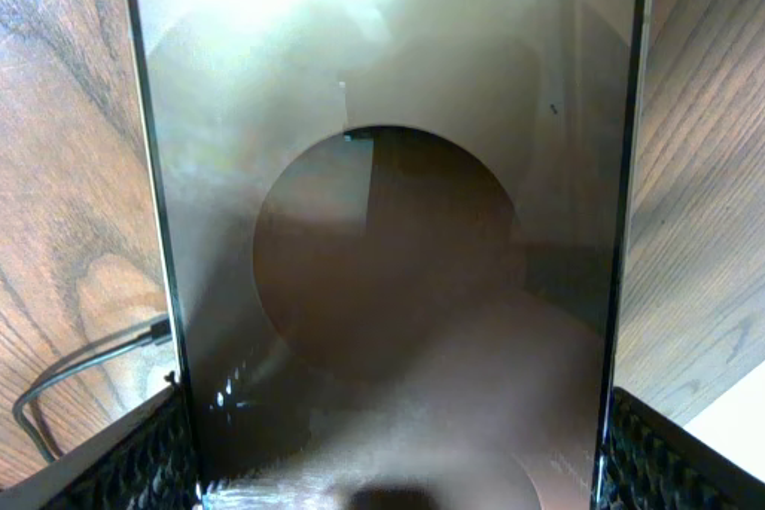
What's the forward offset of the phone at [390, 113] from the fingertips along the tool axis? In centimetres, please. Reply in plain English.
Ignoring sideways offset, the phone at [390, 113] is ahead of the fingertips along the approach axis by 0.7 cm.

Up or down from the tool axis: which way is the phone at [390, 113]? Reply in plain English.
In the gripper frame, pointing straight at the phone at [390, 113] requires the gripper to move up.

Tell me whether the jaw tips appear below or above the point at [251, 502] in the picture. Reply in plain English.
The jaw tips appear above the point at [251, 502] in the picture.

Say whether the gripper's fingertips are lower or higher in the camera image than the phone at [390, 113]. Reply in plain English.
The gripper's fingertips are lower in the camera image.

